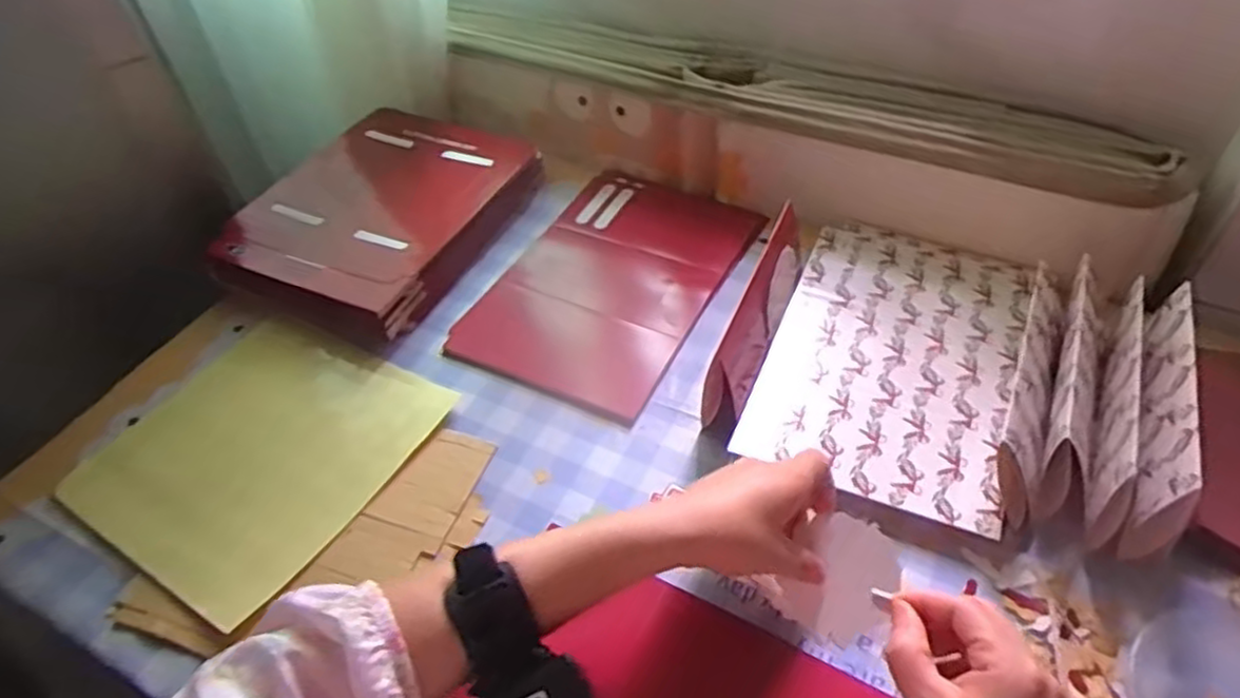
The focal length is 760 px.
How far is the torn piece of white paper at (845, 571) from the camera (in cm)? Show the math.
Endpoints: (875, 524), (789, 619)
Actual span: about 7.6 cm
Span in the image = sqrt((875 - 789)^2 + (619 - 524)^2) = 128 px
Distance = focal length * actual span / span in the image = 760 * 7.6 / 128 = 45.1 cm
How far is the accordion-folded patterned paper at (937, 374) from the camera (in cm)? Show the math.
Endpoints: (748, 393), (1201, 465)
Actual span: about 32.9 cm
Span in the image = sqrt((1201 - 748)^2 + (465 - 393)^2) = 459 px
Distance = focal length * actual span / span in the image = 760 * 32.9 / 459 = 54.5 cm
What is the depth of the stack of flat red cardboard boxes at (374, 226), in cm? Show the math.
Endpoints: (208, 251), (540, 155)
Actual span: about 33.0 cm
Span in the image = sqrt((540 - 208)^2 + (251 - 155)^2) = 346 px
Distance = focal length * actual span / span in the image = 760 * 33.0 / 346 = 72.5 cm
